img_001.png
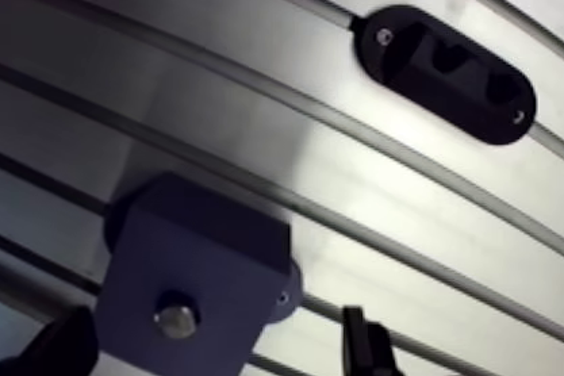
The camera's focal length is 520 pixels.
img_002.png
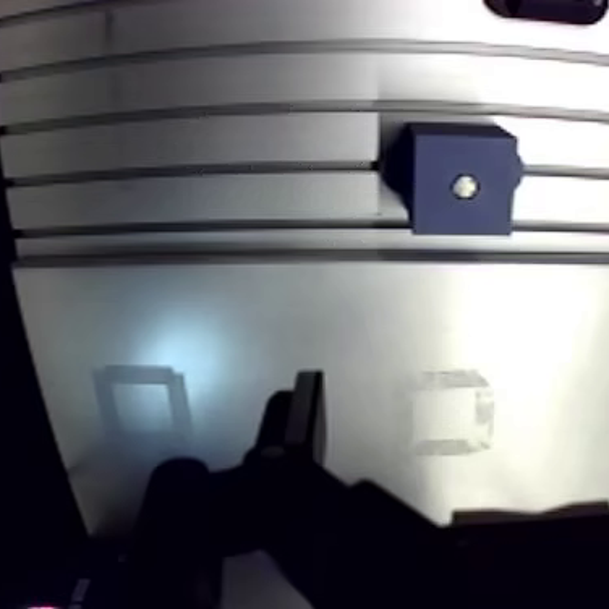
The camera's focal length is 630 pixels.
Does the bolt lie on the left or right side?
right

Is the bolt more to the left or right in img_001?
left

